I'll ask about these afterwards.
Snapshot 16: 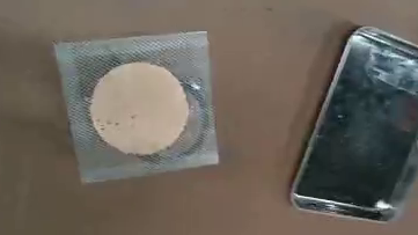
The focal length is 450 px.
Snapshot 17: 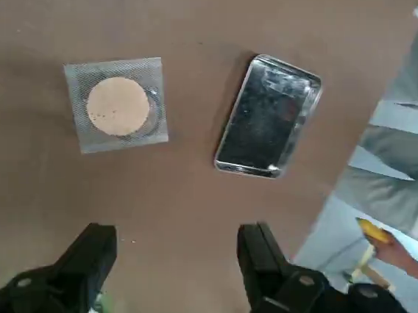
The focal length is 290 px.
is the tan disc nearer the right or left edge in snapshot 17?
left
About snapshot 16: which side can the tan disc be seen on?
left
